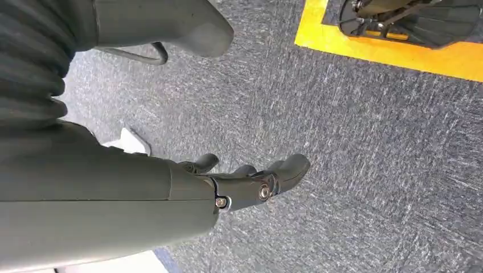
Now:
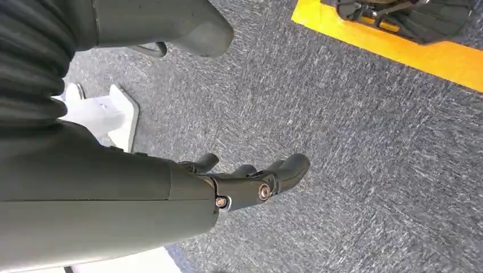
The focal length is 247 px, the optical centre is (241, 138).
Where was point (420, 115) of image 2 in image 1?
[448, 120]
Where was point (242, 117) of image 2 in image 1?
[255, 145]
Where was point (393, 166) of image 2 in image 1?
[428, 179]
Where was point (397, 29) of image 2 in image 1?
[406, 37]
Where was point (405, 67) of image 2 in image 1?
[421, 73]
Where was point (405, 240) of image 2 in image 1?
[459, 263]
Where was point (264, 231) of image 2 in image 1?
[293, 266]
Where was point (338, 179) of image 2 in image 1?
[367, 199]
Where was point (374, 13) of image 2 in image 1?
[380, 25]
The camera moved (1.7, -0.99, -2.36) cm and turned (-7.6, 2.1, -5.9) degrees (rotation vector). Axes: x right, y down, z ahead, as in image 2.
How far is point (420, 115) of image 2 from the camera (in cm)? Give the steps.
Match in image 1: (448, 120)
Lens distortion: small
Corrected for the turn = (448, 120) rotated by (7.6, -2.1, 5.9) degrees = (438, 108)
Disparity in x = 438 − 420 = 18 px
Pixels from centre = 438 − 241 = 197 px
Depth = (focal length × move right − pixels from centre × move ahead) ÷ disparity = (247 × 1.7 − 197 × (-2.36)) ÷ 18 = (419.9 − (-464.92)) ÷ 18 = 884.82 ÷ 18 = 49.2 cm
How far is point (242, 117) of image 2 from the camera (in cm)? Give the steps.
Match in image 1: (255, 145)
Lens distortion: small
Corrected for the turn = (255, 145) rotated by (7.6, -2.1, 5.9) degrees = (247, 113)
Disparity in x = 247 − 242 = 5 px, too small to triangulate
Depth by eye ≈ 80.8 cm
